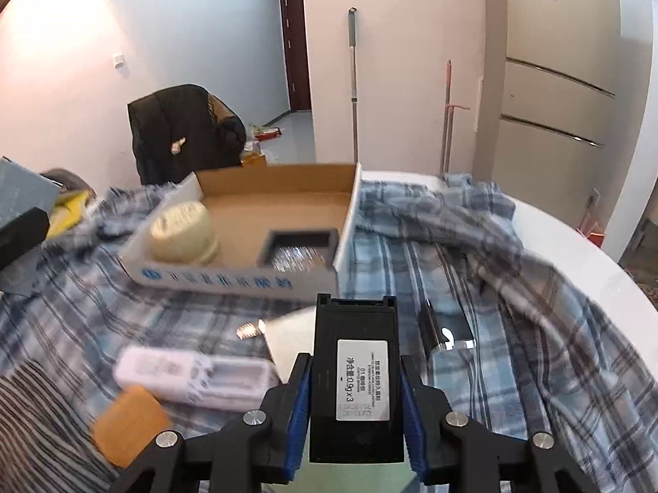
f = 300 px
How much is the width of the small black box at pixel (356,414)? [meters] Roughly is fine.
0.03 m or so.

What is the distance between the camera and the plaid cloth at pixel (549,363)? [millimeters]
It's roughly 176 mm from the lens.

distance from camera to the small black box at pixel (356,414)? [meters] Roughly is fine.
0.10 m from the camera.

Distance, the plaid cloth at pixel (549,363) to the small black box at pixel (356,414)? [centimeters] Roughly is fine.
Close to 16 cm.

